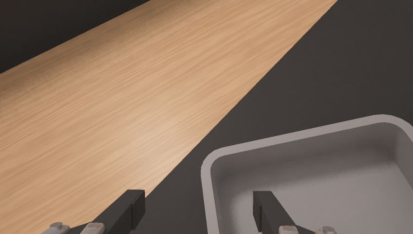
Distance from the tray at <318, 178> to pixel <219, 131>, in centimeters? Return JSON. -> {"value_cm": 9.4}
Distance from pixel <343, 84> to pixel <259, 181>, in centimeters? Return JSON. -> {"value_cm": 13.2}
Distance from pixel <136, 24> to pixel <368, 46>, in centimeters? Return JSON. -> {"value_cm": 30.8}
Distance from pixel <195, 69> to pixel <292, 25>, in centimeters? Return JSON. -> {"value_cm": 13.3}
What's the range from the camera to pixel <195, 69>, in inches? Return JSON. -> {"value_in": 12.6}
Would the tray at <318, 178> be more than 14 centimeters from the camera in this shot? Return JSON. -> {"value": true}
